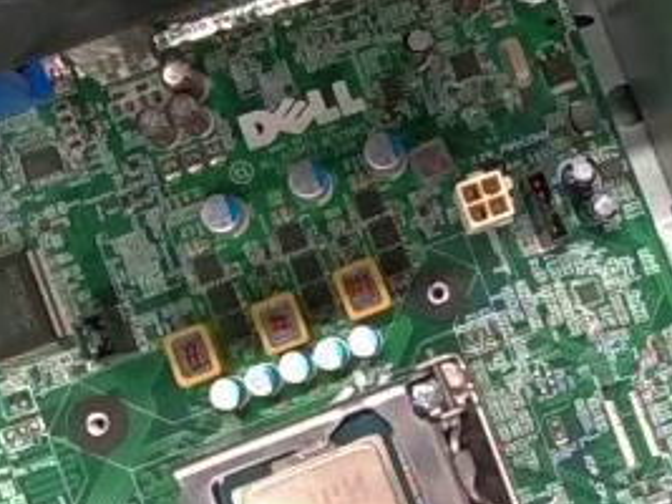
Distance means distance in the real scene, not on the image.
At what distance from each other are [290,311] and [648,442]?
0.081 m

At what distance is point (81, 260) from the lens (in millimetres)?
218

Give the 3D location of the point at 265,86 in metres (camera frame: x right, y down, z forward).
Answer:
(-0.014, -0.035, 0.219)

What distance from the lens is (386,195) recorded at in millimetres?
215

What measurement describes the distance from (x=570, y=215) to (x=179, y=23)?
0.302 feet

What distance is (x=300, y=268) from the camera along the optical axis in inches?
8.43

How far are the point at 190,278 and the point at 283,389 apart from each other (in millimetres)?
30

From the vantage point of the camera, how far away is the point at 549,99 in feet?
0.703

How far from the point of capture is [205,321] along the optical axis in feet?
0.704

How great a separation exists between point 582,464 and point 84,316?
10.8 cm

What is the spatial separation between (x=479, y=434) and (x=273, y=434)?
4.2 centimetres

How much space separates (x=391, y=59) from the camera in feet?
0.714

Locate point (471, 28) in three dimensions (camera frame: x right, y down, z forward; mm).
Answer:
(30, -49, 217)

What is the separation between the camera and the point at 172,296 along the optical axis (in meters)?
0.216

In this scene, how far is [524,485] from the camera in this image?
206 mm

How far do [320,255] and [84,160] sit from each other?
0.053 m

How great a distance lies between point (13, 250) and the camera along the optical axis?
8.64 inches

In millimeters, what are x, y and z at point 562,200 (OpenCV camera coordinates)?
(49, -11, 211)
